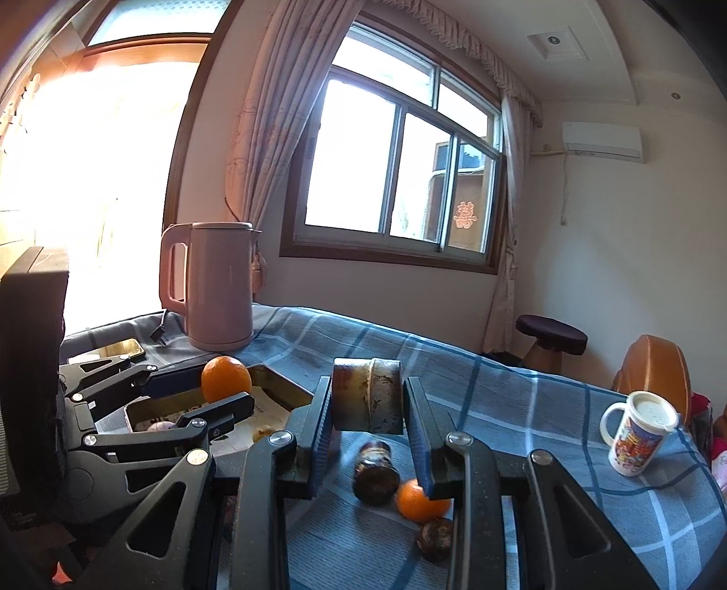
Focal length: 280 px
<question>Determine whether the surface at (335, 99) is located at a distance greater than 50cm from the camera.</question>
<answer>yep</answer>
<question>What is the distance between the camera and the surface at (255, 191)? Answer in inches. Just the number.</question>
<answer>38.3</answer>
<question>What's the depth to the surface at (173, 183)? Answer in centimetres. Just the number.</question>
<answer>84.9</answer>
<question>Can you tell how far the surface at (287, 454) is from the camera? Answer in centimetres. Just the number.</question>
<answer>7.3</answer>
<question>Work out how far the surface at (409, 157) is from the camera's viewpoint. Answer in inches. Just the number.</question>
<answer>61.0</answer>
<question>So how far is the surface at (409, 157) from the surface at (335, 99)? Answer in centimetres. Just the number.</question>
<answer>60.2</answer>
